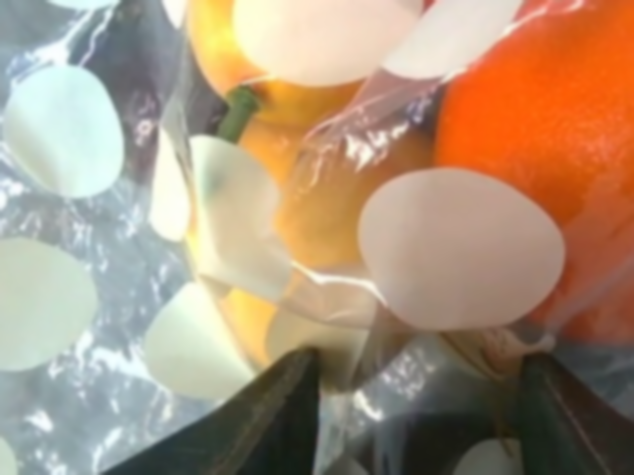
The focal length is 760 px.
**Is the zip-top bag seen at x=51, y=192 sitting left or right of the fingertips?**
left

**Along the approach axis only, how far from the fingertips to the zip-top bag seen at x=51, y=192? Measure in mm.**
37 mm

